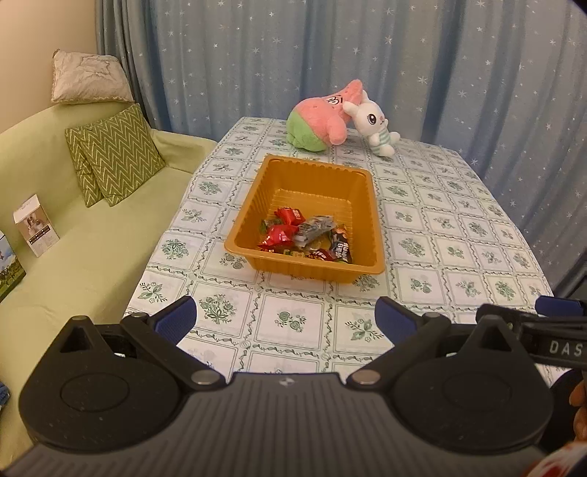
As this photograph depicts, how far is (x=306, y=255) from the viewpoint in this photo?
0.426 meters

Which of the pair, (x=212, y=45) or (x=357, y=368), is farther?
(x=212, y=45)

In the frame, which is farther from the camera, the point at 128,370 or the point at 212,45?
the point at 212,45

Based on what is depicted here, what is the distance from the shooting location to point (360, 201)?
49.6 cm

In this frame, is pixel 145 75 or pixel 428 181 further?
pixel 145 75

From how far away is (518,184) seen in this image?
2.599 ft

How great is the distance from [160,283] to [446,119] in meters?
1.021

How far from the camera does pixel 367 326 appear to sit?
345 mm

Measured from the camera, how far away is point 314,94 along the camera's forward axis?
999 millimetres

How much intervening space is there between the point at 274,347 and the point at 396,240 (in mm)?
295

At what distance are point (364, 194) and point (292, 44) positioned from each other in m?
0.740

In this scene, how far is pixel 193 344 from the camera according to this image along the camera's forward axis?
1.016 feet

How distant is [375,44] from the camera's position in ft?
2.476

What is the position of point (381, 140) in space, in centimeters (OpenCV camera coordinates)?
(25.7, -24.6, 67.8)

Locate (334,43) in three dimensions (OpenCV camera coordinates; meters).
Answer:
(0.170, -0.660, 0.781)

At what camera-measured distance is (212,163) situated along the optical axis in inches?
24.56

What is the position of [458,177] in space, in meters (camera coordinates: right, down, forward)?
(0.506, -0.159, 0.676)

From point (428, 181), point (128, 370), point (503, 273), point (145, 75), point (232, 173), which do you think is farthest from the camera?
point (145, 75)

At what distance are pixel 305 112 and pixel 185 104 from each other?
85.7 cm

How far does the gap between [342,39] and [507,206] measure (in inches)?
36.51

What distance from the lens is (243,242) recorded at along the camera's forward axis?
0.389m

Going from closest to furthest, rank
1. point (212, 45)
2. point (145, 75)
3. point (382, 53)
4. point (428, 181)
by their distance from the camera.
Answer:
point (428, 181) < point (382, 53) < point (212, 45) < point (145, 75)

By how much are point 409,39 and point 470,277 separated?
0.741 metres
